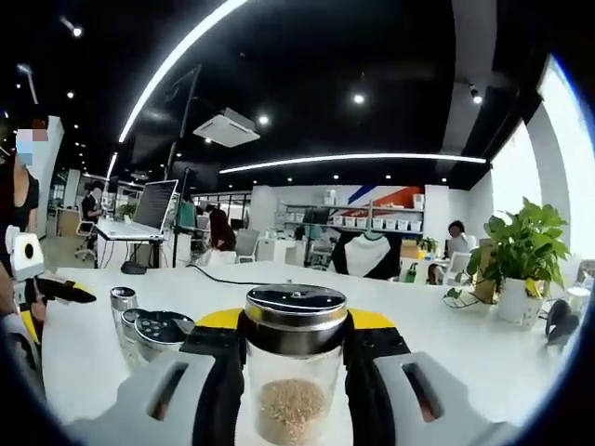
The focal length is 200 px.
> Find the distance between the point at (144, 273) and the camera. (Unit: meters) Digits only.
0.49
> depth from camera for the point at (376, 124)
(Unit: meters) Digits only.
2.88
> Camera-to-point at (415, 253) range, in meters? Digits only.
2.39
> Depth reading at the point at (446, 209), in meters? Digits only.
3.77
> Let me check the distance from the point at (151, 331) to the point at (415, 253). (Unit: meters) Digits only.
2.94
